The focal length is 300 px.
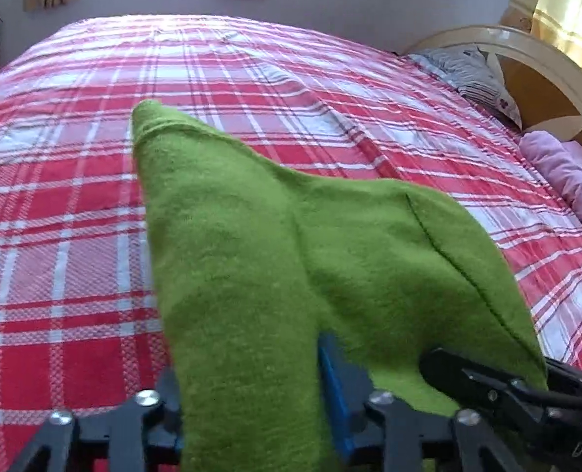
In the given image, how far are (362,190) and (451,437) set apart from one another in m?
0.166

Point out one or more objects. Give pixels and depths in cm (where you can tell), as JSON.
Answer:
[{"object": "curved wooden headboard", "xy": [568, 78]}, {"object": "patterned pillow", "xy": [469, 73], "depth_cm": 98.7}, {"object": "small green knitted sweater", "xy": [253, 245], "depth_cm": 11.3}, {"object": "purple blanket", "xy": [578, 186]}]

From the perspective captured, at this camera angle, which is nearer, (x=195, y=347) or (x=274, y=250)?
(x=195, y=347)

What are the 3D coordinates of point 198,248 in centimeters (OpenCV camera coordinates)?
(-3.3, 0.4, 10.4)

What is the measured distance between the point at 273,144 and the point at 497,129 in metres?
0.879

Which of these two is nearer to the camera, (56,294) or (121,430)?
(121,430)

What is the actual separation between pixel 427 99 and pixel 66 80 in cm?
73.2

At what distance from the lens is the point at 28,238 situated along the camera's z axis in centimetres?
12.6

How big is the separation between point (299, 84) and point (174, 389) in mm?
422

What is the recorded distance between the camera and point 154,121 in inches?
6.37

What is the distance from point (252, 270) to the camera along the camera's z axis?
0.345 ft

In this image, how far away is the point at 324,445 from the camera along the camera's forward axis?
78 mm

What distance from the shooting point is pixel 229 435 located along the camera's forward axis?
2.74 inches

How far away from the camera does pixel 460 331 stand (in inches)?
5.16

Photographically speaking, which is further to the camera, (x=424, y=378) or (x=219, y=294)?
(x=424, y=378)

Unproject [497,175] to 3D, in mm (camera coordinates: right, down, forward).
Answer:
(350, -110, 420)

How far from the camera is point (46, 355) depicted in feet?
0.299

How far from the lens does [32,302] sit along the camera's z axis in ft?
0.341
